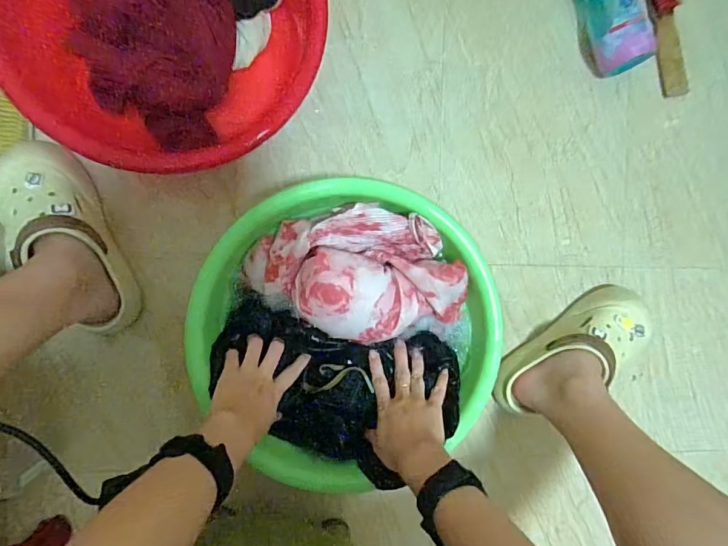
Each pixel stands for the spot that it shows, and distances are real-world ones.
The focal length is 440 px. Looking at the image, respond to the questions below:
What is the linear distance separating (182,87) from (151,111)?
0.169 ft

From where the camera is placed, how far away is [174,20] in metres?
0.556

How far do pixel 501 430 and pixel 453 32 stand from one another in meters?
0.598

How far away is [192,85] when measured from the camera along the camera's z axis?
22.77 inches

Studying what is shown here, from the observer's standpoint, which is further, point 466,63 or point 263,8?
point 466,63

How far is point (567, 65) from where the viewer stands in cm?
66.2

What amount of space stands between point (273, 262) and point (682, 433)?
0.691 meters

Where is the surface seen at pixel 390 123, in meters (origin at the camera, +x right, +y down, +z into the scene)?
(0.038, -0.218, 0.635)

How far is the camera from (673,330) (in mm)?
677

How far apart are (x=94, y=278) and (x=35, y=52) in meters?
0.255

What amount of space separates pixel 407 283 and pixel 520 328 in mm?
242

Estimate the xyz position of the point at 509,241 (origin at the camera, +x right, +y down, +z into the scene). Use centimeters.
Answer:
(21.9, -4.8, 65.7)

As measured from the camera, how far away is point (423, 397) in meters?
0.526

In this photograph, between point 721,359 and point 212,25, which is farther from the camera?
point 721,359

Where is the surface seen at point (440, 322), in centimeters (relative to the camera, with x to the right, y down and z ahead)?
(9.7, 6.3, 55.4)

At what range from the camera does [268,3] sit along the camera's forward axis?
56.8 cm

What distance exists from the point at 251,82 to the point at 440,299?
0.388m

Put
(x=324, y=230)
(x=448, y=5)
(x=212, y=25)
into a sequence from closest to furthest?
(x=324, y=230) < (x=212, y=25) < (x=448, y=5)

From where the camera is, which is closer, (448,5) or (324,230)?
(324,230)

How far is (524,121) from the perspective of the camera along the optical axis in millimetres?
656

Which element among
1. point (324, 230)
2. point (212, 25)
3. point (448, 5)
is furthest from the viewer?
point (448, 5)

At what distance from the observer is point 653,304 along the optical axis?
0.667 meters

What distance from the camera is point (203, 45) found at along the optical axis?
22.48 inches
